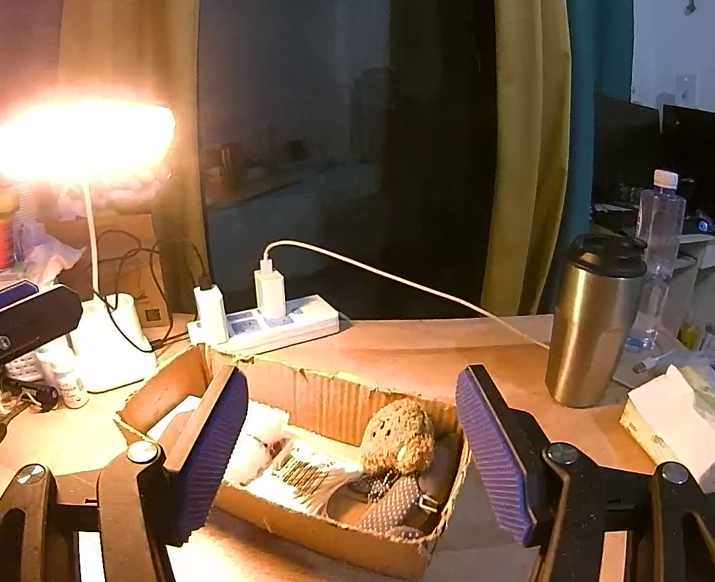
(1) How far would I have to move to get from the surface at x=480, y=75 to the surface at x=145, y=90 in a straight line?
Solution: 0.759 m
(2) Any idea how far the surface at x=86, y=24 is from the surface at x=649, y=457?
Solution: 0.884 m
(3) Estimate how far the surface at x=252, y=71 lies from the surface at x=290, y=430 in the physical scene.
Solution: 0.676 m
